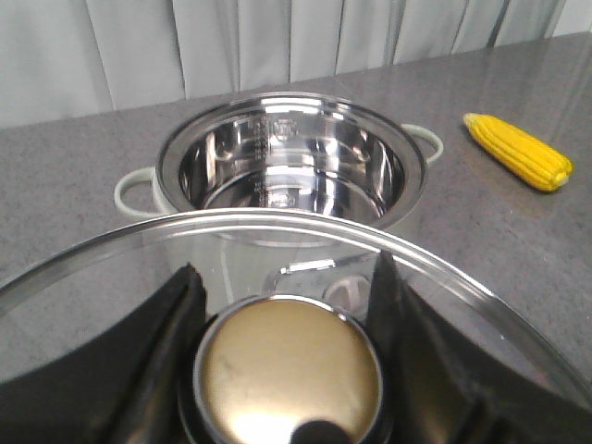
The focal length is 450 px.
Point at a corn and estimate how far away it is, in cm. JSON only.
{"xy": [527, 156], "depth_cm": 58.1}
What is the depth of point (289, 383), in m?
0.09
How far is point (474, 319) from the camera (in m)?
0.17
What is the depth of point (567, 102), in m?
0.78
